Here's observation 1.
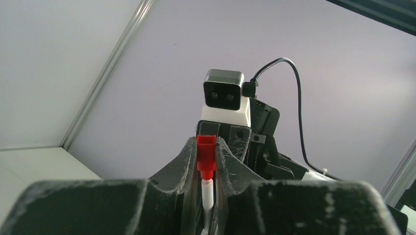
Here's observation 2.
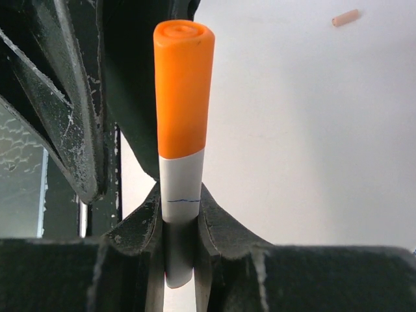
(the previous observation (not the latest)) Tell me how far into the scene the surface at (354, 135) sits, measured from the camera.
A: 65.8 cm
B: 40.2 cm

A

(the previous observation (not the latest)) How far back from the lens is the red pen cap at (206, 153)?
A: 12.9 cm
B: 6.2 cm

A

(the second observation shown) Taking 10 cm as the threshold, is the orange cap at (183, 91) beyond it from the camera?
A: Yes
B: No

B

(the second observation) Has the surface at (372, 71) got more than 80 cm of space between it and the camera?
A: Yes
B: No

B

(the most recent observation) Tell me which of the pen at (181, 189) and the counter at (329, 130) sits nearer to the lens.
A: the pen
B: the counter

A

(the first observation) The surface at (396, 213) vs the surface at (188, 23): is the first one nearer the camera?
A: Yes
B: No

A

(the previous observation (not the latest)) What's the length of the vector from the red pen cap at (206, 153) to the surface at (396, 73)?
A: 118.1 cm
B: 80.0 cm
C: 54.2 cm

B

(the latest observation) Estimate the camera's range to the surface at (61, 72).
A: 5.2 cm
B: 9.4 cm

B

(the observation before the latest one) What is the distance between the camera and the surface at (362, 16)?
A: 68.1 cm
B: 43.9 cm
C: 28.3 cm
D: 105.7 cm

A

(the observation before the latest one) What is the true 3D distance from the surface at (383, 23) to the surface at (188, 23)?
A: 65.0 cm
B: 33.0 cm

A

